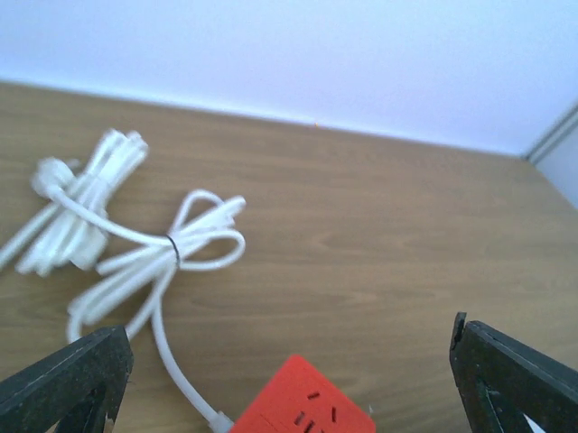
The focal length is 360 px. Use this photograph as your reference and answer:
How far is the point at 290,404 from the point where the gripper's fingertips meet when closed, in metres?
0.104

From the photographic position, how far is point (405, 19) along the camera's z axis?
486mm

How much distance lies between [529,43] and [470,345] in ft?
2.191

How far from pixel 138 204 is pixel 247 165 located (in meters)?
0.144

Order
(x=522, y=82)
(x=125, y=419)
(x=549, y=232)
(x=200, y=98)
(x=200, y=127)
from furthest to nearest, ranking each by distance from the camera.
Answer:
1. (x=522, y=82)
2. (x=549, y=232)
3. (x=200, y=98)
4. (x=200, y=127)
5. (x=125, y=419)

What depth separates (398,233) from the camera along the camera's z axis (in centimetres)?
44.6

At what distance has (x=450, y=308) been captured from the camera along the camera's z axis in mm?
389

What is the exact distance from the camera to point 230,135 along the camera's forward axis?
1.538ft

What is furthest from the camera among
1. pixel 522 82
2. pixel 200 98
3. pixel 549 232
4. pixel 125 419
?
pixel 522 82

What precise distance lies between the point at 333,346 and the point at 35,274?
0.250 metres

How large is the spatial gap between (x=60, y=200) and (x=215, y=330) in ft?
0.521

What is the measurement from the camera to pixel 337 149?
53.0 cm

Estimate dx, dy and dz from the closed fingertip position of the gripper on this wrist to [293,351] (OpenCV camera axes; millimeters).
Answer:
(4, 77, 204)

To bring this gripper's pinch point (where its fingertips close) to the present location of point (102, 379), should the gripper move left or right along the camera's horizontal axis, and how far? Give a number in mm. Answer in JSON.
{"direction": "left", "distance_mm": 44}

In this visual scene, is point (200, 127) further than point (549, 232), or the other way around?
point (549, 232)

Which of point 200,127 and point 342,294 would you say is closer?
point 342,294

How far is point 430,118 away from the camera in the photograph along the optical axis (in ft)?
2.100

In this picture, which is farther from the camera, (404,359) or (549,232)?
(549,232)

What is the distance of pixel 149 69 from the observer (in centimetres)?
45.9

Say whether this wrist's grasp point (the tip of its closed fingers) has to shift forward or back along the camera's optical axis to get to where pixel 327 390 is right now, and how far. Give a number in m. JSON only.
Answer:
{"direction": "forward", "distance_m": 0.096}

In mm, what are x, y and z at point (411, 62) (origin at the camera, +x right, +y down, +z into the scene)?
(190, -243, 541)

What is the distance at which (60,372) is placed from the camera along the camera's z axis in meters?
0.068

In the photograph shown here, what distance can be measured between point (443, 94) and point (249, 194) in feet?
1.355

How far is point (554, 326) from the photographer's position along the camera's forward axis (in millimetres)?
424

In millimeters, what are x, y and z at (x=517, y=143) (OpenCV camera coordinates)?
(493, -164, 754)

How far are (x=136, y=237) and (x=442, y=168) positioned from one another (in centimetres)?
50.7

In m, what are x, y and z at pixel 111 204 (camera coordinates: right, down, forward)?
(-0.169, -0.015, 0.338)
